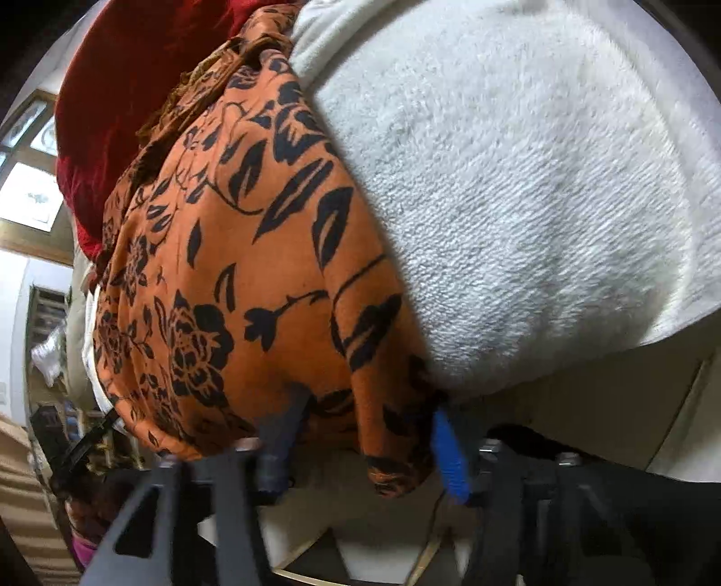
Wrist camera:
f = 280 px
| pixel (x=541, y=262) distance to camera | 6.9 cm |
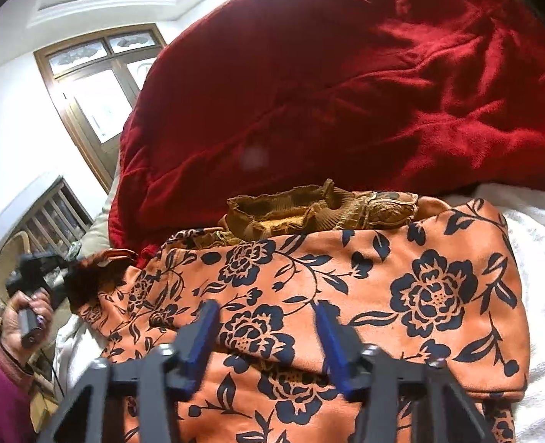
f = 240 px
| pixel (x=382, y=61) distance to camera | 21.9 cm |
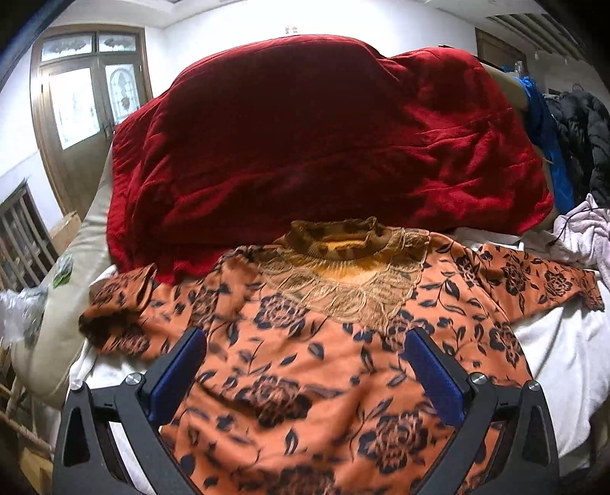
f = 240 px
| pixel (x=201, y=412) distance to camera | 19.0 cm |
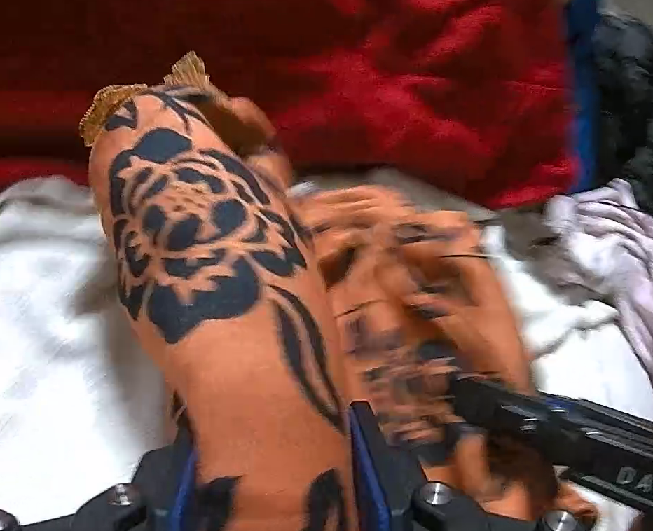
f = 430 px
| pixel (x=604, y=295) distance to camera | 51.8 cm |
